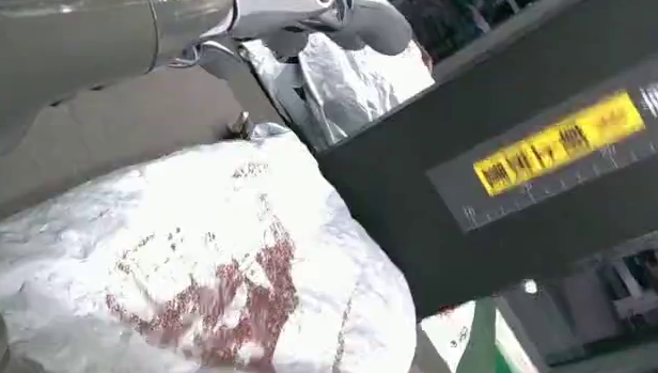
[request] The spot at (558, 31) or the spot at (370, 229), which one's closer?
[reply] Looks like the spot at (558, 31).
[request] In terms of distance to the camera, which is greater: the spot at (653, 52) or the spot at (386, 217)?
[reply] The spot at (386, 217) is deeper.
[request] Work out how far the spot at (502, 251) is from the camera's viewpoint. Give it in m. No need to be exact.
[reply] Maybe 0.34 m.
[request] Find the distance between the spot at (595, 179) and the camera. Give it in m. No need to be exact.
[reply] Roughly 0.30 m from the viewpoint.
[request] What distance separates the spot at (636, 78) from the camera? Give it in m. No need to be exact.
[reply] Around 0.27 m.
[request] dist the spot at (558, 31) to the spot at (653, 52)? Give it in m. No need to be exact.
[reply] Best guess: 0.05 m.
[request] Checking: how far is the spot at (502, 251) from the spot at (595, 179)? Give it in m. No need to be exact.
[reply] approx 0.08 m
